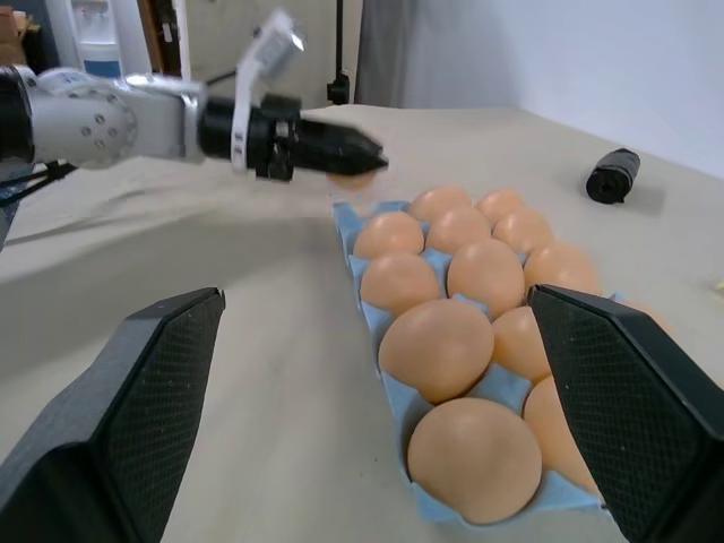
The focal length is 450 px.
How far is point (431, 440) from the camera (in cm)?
15.7
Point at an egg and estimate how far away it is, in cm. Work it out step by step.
Location: (473, 453)
Edges: (445, 502), (509, 411)
Span in the image = sqrt((509 - 445)^2 + (502 - 411)^2) = 111 px
Real span: about 4.0 cm
Depth = focal length * real span / span in the image = 450 * 4.0 / 111 = 16.2 cm
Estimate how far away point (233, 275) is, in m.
0.292
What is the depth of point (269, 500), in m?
0.162
